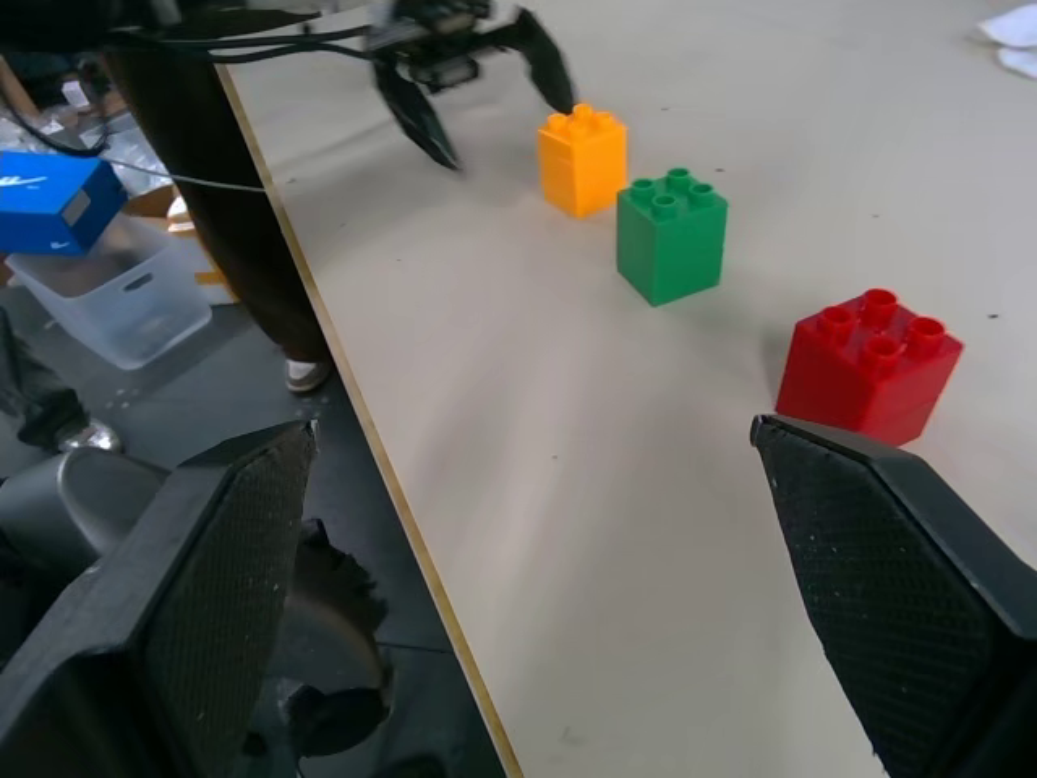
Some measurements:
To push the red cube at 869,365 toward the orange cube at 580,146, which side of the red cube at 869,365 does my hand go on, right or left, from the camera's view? right
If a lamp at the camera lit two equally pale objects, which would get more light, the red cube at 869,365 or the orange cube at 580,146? the red cube
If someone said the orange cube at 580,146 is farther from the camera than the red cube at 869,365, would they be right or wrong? right
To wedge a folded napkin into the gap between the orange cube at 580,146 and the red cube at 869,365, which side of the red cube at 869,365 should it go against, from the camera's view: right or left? left
